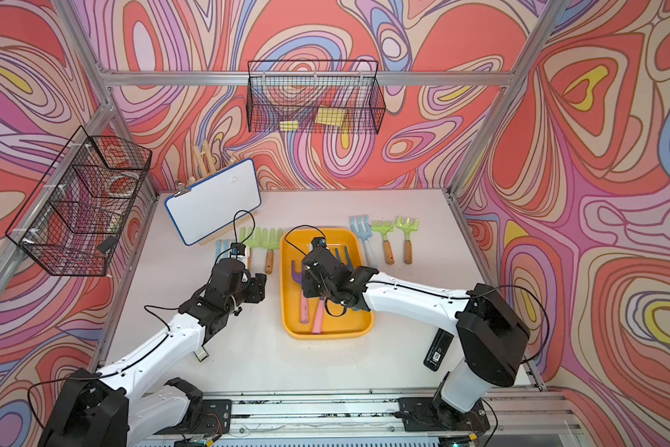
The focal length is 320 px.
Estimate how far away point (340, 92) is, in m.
0.99
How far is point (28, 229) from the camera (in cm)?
63.3
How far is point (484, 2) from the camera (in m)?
0.79
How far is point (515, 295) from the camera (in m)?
0.94
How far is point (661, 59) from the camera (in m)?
0.57
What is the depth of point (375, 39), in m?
0.86
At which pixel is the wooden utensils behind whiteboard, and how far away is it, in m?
(202, 163), 0.907 m
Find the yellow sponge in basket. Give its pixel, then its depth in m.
(334, 116), 0.914 m
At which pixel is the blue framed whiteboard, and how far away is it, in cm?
(233, 189), 92.3 cm
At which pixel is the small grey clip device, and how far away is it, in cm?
(200, 353), 82.1 cm
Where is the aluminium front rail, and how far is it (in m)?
(359, 430), 0.739 m
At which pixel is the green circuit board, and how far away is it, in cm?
(194, 445), 71.6 cm
